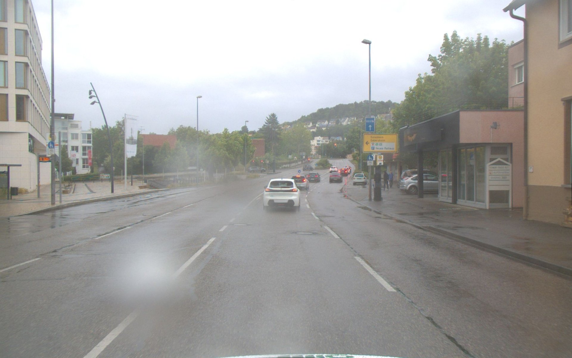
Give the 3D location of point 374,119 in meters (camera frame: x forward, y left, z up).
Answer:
(32.01, -5.56, 3.59)

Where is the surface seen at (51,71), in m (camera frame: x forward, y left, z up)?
(25.16, 12.52, 5.19)

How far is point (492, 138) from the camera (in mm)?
21944

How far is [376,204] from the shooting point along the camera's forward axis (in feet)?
89.1

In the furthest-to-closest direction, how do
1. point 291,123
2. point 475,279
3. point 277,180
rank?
1. point 291,123
2. point 277,180
3. point 475,279

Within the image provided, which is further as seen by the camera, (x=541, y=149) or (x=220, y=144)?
(x=220, y=144)

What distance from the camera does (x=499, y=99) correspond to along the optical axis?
35407 mm

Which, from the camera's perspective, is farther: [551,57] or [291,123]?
[291,123]

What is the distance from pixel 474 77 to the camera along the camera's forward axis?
37209 mm

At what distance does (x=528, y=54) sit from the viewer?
15.9 meters

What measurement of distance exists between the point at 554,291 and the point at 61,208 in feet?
78.6

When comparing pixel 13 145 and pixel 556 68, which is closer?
pixel 556 68

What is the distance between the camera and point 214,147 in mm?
59906

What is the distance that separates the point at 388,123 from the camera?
161ft

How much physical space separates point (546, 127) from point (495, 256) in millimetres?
7075

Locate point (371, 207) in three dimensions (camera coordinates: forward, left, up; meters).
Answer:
(25.30, -4.23, -1.57)

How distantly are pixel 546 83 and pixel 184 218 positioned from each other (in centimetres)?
1304

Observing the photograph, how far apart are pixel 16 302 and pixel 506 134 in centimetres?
2095

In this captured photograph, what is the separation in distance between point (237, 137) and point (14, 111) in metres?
32.3

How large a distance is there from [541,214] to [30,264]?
1432cm

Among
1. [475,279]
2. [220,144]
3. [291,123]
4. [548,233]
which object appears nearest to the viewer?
[475,279]

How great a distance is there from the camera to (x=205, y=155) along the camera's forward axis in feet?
195

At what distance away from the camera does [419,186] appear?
31.5 metres
